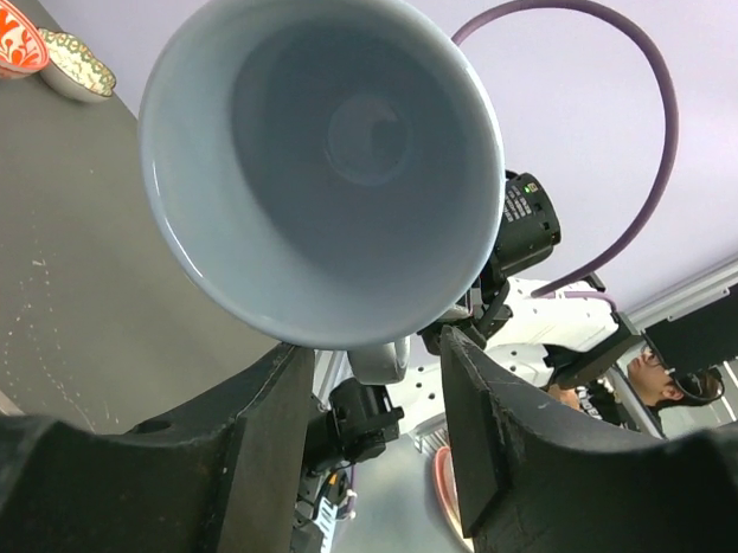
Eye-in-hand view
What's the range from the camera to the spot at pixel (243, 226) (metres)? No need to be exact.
0.12 metres

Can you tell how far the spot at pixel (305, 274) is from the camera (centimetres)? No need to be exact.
13 centimetres

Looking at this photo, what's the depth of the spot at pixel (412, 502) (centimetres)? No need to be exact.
77 centimetres

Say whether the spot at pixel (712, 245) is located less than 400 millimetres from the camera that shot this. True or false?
false

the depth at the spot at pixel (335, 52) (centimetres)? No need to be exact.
11 centimetres

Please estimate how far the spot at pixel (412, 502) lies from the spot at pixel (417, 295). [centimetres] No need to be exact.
76 centimetres

